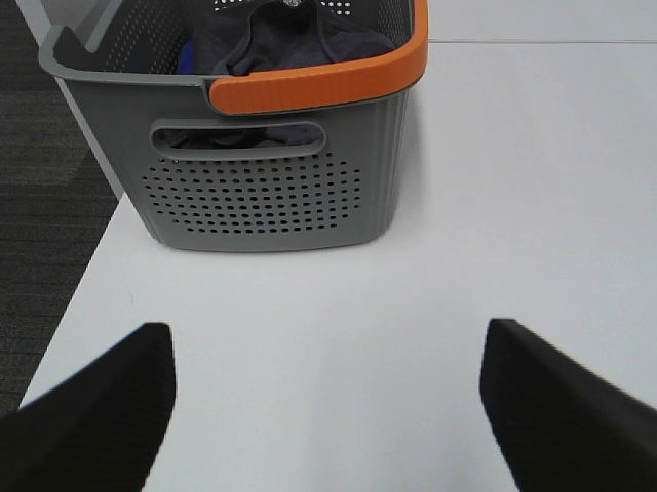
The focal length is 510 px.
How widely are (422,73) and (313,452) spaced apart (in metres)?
0.265

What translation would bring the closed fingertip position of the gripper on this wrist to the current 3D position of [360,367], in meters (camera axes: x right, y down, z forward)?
(0.026, 0.077, 0.263)

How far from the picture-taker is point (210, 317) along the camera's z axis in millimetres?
420

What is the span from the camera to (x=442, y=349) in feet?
1.283

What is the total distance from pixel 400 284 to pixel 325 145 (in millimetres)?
146

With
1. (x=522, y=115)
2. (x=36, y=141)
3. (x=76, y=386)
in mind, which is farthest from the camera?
(x=36, y=141)

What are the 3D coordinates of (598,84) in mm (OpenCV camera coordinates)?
(326, -167, 612)

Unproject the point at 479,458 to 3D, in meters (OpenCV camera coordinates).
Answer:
(0.101, 0.155, 0.338)

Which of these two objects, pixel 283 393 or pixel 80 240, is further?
pixel 80 240

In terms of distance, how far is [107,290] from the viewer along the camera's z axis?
44.4 cm

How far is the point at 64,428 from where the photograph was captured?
74 mm

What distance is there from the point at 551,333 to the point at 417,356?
0.107 meters

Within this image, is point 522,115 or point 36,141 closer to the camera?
point 522,115

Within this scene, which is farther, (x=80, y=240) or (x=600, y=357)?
(x=80, y=240)

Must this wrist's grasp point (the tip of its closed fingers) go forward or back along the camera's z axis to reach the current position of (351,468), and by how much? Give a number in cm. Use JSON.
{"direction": "forward", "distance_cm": 21.6}

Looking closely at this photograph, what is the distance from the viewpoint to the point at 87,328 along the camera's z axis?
1.375 feet

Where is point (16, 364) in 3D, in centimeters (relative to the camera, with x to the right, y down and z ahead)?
(-71.0, 32.3, 117.3)

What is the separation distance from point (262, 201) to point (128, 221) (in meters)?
0.173

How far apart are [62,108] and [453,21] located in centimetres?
157.7

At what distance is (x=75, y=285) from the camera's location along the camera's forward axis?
130.8 centimetres

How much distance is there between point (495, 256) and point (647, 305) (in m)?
0.120

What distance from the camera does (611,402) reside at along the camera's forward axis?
82 mm

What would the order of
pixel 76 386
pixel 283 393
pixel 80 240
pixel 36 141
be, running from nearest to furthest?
pixel 76 386 → pixel 283 393 → pixel 80 240 → pixel 36 141

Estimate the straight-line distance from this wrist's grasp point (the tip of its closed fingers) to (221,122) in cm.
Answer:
24.5

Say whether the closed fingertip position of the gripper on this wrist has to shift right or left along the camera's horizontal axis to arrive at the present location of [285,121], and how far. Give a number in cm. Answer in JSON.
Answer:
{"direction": "left", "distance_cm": 2.7}

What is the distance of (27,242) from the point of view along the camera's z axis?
4.643 feet

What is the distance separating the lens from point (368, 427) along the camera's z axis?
354 mm
